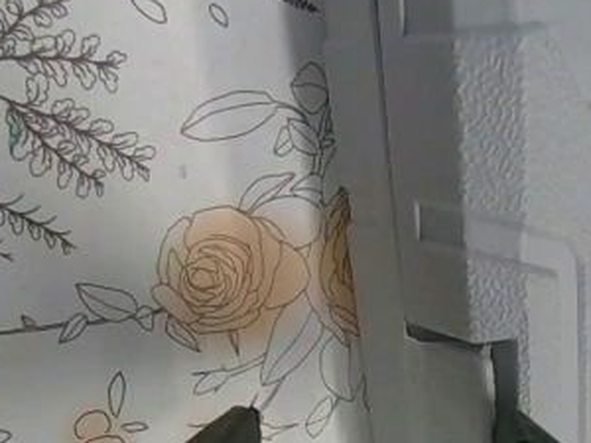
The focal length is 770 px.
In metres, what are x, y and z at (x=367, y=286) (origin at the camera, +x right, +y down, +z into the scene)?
(0.015, 0.014, 0.159)

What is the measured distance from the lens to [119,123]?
14.3 centimetres

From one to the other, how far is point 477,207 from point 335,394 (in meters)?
0.066

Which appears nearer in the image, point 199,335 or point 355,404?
point 199,335

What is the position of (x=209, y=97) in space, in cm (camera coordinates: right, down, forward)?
(-1.5, -2.3, 15.1)

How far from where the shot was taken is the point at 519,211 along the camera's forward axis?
13.4 centimetres

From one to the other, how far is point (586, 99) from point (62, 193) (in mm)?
94

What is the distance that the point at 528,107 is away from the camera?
13.1 centimetres

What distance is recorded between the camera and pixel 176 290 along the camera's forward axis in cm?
15.2

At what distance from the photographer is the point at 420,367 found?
0.491 ft

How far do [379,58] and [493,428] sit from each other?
7.3 centimetres

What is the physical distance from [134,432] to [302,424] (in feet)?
0.129

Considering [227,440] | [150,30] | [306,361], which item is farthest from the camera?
[306,361]

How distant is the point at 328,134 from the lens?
166 millimetres

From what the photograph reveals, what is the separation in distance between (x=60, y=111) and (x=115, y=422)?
0.191 ft

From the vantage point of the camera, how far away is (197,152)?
151 mm

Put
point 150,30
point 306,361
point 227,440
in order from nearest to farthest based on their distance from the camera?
1. point 227,440
2. point 150,30
3. point 306,361

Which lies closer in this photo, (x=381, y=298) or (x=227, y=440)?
(x=227, y=440)

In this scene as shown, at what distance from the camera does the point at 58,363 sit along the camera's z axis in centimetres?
14.2

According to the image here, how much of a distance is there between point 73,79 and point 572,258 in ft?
0.309

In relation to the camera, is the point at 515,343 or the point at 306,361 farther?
the point at 306,361

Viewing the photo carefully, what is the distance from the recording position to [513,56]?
12.8 cm

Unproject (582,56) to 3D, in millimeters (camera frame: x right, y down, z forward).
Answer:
(51, -29, 135)
